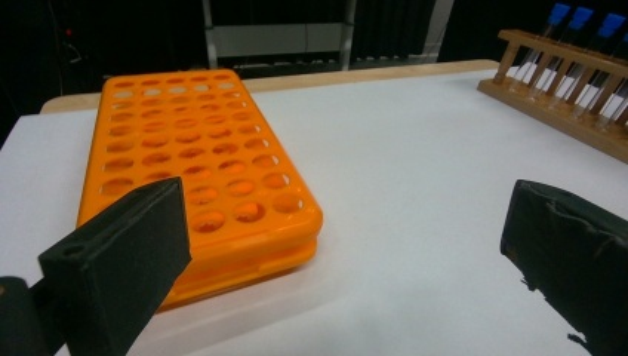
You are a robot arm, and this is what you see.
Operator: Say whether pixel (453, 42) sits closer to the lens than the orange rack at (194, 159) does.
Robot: no
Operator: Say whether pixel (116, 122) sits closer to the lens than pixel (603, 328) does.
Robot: no
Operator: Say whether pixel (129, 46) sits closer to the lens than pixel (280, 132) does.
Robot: no
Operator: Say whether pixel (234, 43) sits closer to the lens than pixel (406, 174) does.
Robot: no
